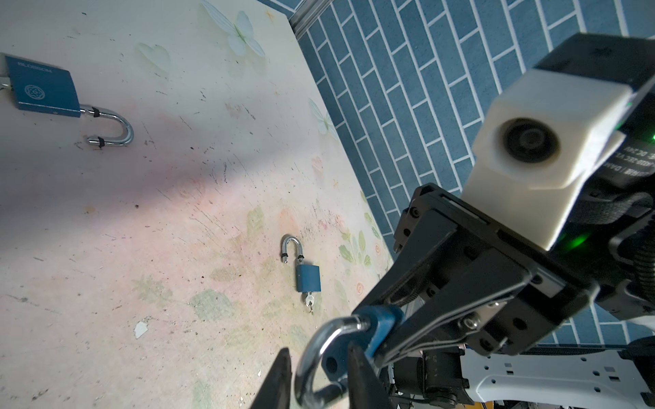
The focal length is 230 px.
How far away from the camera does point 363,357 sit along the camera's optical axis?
8.4cm

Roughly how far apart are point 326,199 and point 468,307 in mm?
385

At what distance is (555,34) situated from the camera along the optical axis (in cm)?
41.5

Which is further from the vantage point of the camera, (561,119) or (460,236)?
(460,236)

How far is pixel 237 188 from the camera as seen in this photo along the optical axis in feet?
1.037

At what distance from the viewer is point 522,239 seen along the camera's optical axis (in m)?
0.113

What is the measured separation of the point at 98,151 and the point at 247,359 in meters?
0.248

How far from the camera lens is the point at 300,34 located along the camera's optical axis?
0.611m

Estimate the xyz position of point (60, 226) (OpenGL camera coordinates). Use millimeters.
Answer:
(-203, -1, -181)

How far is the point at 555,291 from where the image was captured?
10.6cm

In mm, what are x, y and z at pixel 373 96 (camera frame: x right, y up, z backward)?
(143, 308, -596)

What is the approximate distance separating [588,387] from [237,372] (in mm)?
435

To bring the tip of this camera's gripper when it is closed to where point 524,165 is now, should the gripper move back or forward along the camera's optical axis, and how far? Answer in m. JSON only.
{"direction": "back", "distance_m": 0.017}

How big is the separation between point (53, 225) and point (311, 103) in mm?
485

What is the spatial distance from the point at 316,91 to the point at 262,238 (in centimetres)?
41.7

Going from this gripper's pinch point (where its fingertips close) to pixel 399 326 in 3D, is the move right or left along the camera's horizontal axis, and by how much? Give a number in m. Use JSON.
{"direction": "right", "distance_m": 0.039}

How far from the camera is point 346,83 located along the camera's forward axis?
0.618 m

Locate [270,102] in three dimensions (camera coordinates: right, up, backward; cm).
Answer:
(-8.9, 20.6, -41.9)

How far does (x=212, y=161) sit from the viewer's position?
11.70 inches

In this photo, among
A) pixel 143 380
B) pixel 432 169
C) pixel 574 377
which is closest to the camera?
pixel 143 380

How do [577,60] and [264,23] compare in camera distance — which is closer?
[577,60]

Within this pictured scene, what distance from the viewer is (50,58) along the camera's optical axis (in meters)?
0.204

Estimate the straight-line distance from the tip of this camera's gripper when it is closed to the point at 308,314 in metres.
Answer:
0.276

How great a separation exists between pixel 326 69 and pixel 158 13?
426 mm

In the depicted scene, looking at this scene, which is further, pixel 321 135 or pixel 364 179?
pixel 364 179

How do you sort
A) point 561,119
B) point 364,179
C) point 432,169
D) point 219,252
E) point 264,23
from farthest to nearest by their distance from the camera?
1. point 364,179
2. point 432,169
3. point 264,23
4. point 219,252
5. point 561,119

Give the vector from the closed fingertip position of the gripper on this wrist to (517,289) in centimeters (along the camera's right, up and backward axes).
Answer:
(9.0, 2.4, -0.8)
